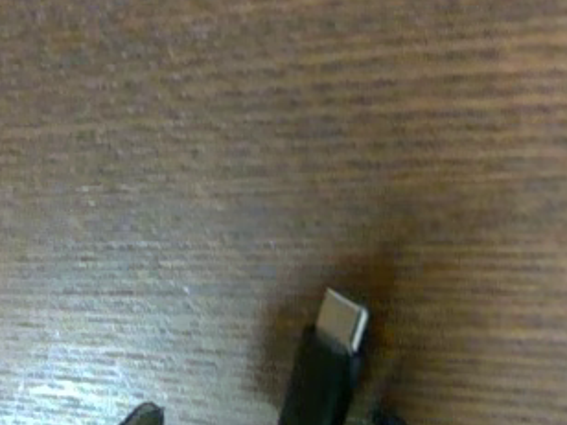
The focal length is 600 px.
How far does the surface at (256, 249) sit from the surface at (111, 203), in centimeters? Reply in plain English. A string stretched from the surface at (111, 203) to the surface at (256, 249) would measure 3.0 centimeters.
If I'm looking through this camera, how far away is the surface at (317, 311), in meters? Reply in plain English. In this image, the depth of the surface at (317, 311) is roughly 0.099 meters.
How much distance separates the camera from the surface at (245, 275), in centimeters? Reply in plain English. Looking through the camera, the surface at (245, 275) is about 10.3 centimeters away.
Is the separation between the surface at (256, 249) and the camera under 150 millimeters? Yes.
